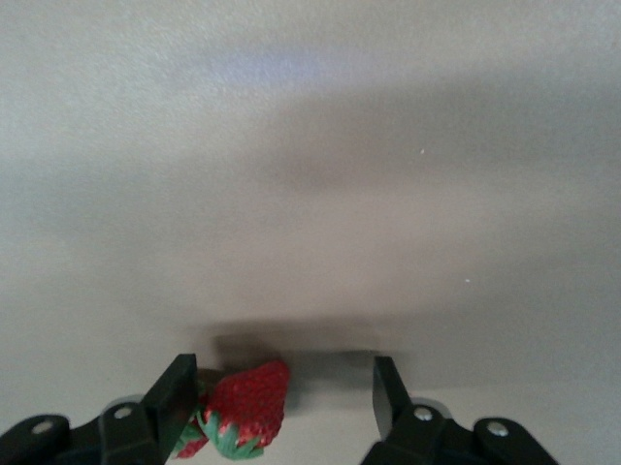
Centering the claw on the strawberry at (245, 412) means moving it 15mm left and 3mm down.
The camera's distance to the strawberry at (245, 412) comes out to 138mm.
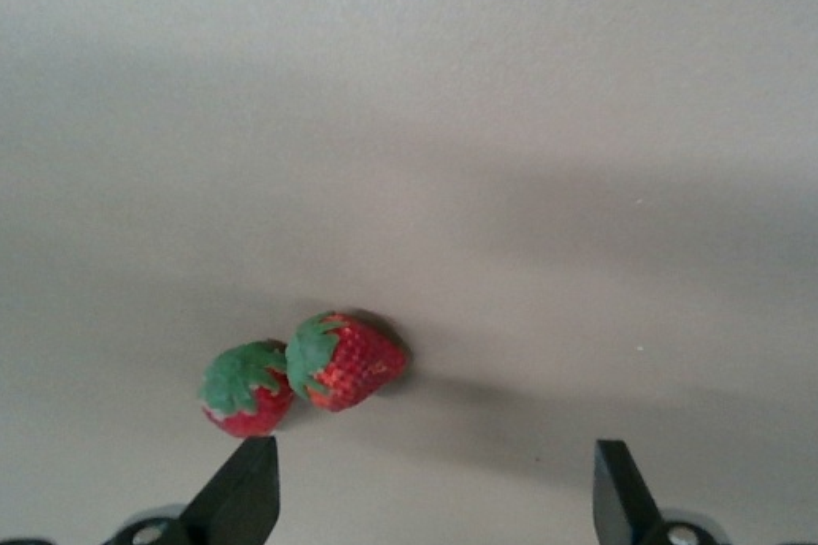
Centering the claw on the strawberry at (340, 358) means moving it 34mm left and 16mm up.
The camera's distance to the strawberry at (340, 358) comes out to 196mm.
